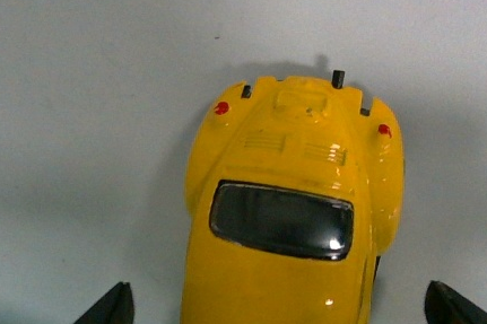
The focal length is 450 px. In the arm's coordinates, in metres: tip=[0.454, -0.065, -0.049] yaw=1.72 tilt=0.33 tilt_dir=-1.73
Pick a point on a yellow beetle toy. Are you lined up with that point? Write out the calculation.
Yellow beetle toy: at (281, 274)
Spot straight below the gripper: (270, 285)
Offset right in the picture ≈ 0.005 m
Offset up in the picture ≈ 0.015 m
Picture right, in the arm's axes = (cos(yaw), sin(yaw)) = (cos(1.72), sin(1.72)) = (-0.149, 0.989)
Picture up, in the arm's axes = (-sin(yaw), cos(yaw)) = (-0.989, -0.149)
Move = offset right × picture right + offset up × picture up = 0.005 × (-0.149, 0.989) + 0.015 × (-0.989, -0.149) = (-0.016, 0.003) m
Goal = tip + move = (0.454, -0.065) + (-0.016, 0.003) = (0.438, -0.062) m
Length of the move = √((-0.016)² + 0.003²) = 0.016 m
Lined up (within 0.02 m)? 0.016 < 0.02, so yes
